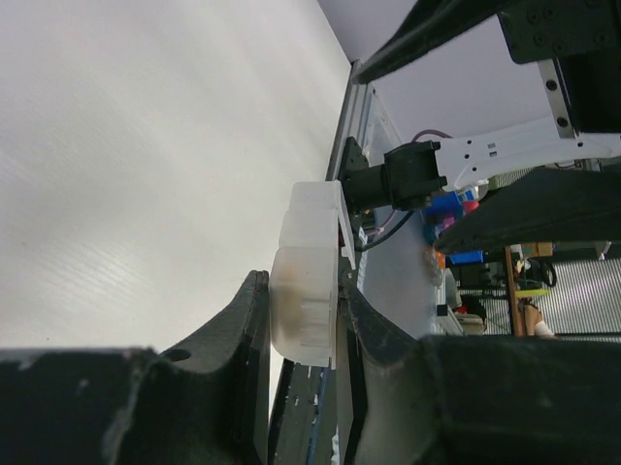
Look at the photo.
Weighing point (564, 72) against point (46, 137) for camera distance, the nearer is point (564, 72).
Measured point to point, point (311, 391) and point (82, 168) are 32.1 centimetres apart.
Depth-wise, of point (439, 179) and point (72, 214), the nearer is point (72, 214).
The estimated distance from point (294, 434) to point (46, 137) is 34.0 centimetres.
The image puts point (294, 434) at a depth of 38.8 centimetres.
The camera sees point (82, 168) at a depth of 24.8 centimetres.
The distance between the lens and point (311, 391) is 42.6 centimetres.
The distance from point (72, 214) to point (564, 72) is 28.3 centimetres.
